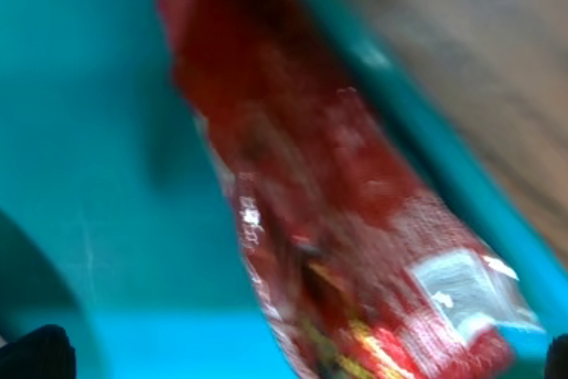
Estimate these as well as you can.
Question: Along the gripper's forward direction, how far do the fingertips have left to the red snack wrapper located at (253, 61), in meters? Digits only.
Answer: 0.034

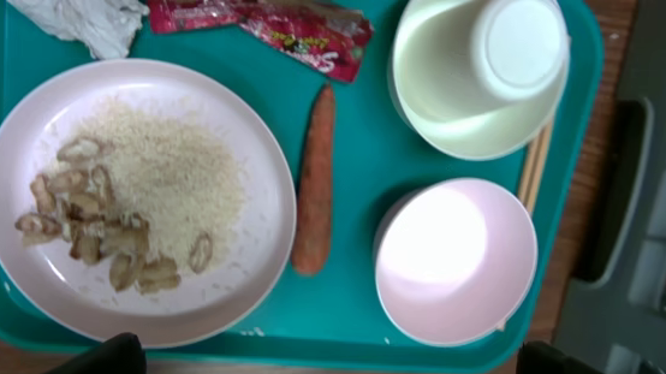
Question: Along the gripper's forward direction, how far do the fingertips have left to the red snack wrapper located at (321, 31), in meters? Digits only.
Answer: 0.199

